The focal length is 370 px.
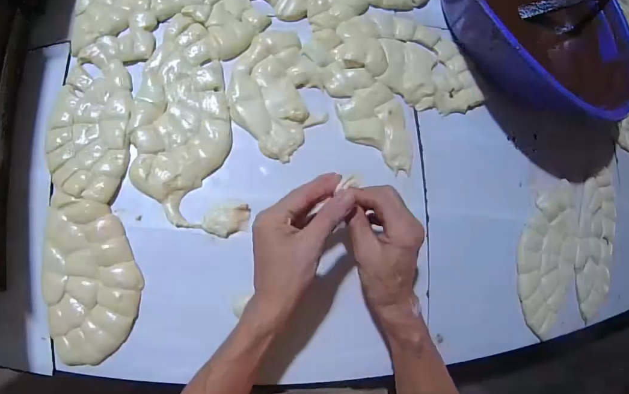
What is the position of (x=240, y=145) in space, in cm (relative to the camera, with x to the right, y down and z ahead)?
(-9.1, -6.5, 45.0)

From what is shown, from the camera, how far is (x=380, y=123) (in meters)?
0.472

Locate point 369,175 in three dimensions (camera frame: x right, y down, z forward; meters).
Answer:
(0.073, -0.028, 0.479)

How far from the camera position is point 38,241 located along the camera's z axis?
14.91 inches

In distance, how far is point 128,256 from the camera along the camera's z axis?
39.8 cm

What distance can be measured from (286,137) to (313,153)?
0.137 ft

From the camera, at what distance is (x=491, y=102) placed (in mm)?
505

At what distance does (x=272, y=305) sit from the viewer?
31.2 centimetres

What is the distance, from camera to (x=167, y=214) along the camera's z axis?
0.418 m

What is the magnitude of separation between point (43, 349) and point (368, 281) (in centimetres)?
42.0

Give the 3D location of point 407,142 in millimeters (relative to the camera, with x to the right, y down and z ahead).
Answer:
(126, -71, 480)

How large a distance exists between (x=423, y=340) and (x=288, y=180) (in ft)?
0.805

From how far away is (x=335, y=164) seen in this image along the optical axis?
0.474m

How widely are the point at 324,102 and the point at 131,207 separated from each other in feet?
0.925

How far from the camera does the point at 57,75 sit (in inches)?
16.53

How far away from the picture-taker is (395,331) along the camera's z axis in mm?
350

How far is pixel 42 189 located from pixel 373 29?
1.690ft

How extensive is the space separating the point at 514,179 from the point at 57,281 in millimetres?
656
